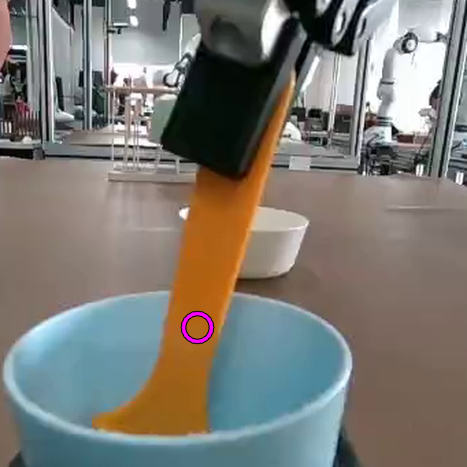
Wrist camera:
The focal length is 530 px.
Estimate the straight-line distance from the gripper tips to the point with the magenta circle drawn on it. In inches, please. Around 1.5 in
